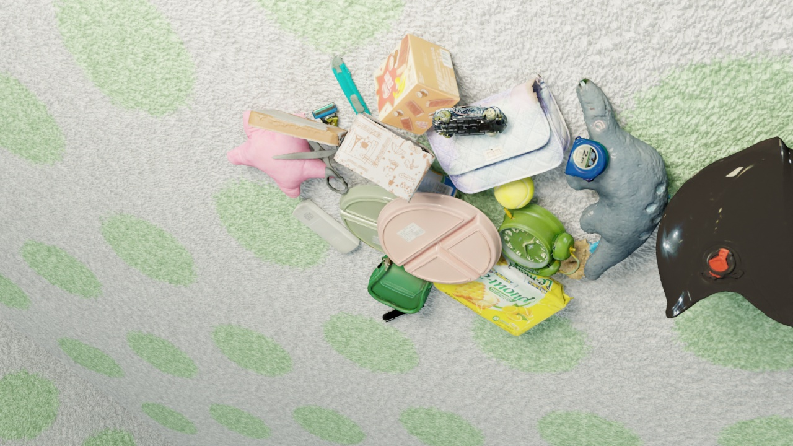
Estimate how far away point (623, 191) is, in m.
0.81
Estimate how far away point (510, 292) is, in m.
1.09
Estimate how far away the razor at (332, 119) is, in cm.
100.2
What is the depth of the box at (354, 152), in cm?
86.7
